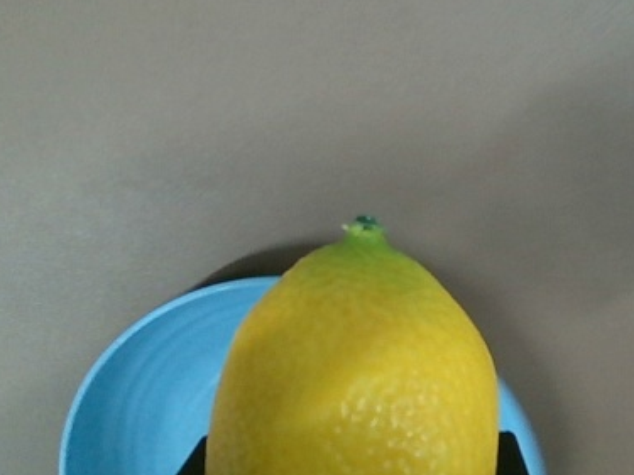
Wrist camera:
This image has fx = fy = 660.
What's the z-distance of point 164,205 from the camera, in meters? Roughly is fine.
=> Maybe 0.27m.
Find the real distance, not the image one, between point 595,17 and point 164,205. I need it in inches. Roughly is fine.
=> The distance is about 7in.
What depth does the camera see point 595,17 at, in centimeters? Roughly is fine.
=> It's roughly 22cm from the lens.
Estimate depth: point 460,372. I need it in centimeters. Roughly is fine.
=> I'd say 12cm.
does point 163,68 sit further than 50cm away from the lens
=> no
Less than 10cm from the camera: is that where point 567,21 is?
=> no
